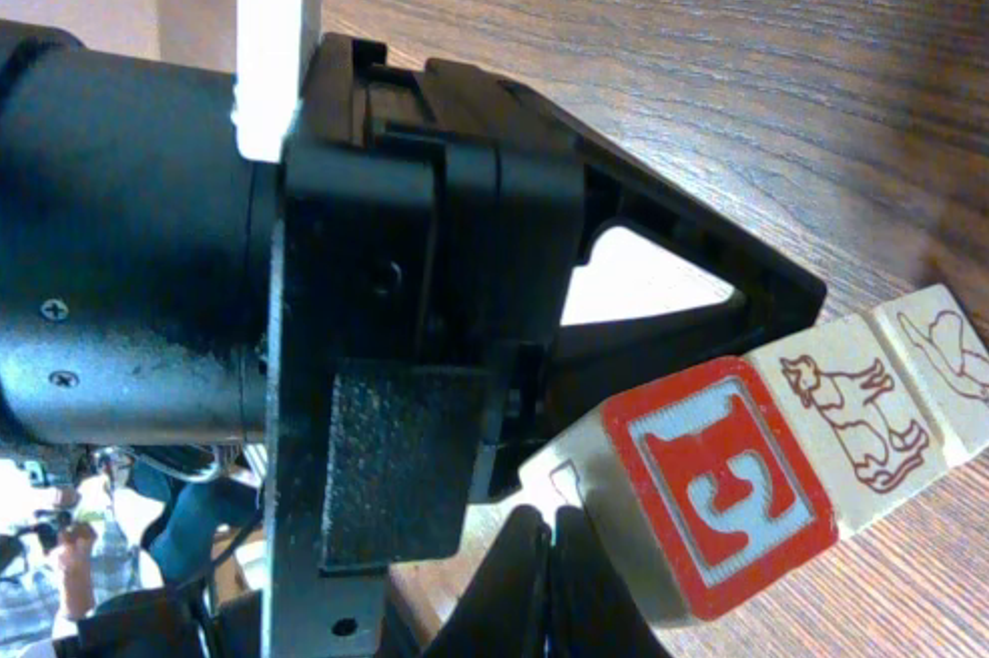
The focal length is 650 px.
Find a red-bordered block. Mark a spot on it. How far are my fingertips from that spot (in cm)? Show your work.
Where the fingertips would meet: at (544, 538), depth ~ 9.5 cm
Red-bordered block: at (737, 504), depth ~ 9.3 cm
Forward = object depth - fingertip depth = 9.3 - 9.5 = -0.2 cm
Right of the fingertips ~ 2.8 cm
Down from the fingertips ~ -0.5 cm
Straight-line distance = sqrt(forward**2 + right**2 + down**2) = sqrt((-0.2)**2 + 2.8**2 + (-0.5)**2) = 2.9 cm
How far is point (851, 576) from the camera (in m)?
0.162
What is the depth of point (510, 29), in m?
0.234
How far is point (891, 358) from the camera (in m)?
0.120
